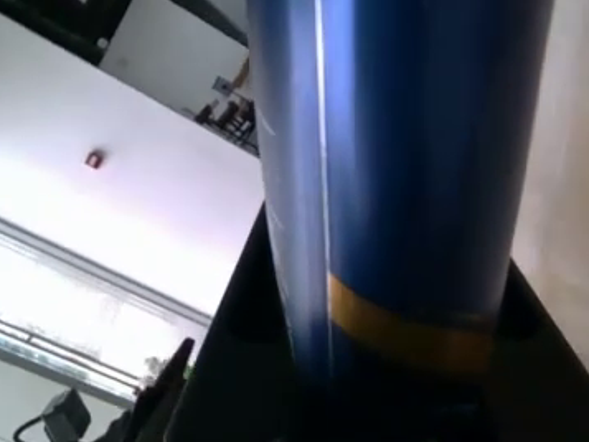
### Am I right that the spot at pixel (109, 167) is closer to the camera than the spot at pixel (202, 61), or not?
Yes.

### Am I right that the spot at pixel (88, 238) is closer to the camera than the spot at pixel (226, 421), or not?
No.

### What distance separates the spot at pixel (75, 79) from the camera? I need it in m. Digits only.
2.7

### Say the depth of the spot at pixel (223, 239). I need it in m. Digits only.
3.0

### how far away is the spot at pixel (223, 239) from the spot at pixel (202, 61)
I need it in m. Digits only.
2.0

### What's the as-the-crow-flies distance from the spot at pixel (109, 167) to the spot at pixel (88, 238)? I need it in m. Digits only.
0.4

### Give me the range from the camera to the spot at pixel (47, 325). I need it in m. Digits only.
3.0

